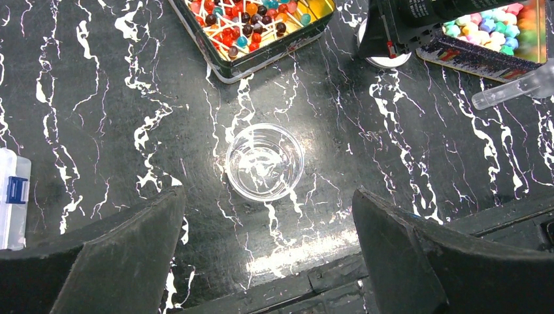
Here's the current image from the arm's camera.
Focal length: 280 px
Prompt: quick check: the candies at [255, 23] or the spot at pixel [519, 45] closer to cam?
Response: the candies at [255, 23]

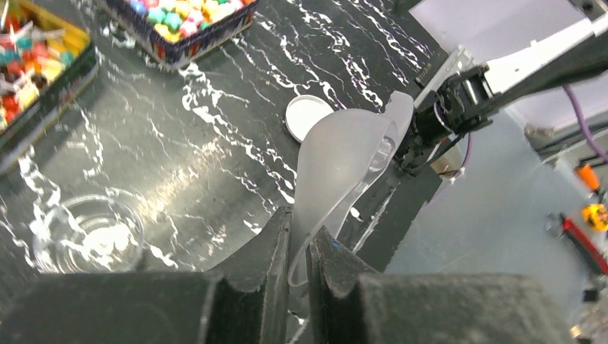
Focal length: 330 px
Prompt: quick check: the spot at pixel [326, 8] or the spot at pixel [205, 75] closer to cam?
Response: the spot at pixel [205, 75]

